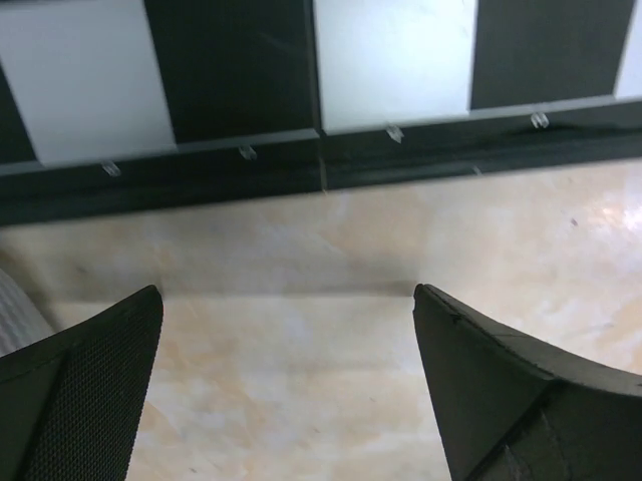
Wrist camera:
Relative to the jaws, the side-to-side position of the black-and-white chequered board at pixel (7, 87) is 7.1 cm to the left.
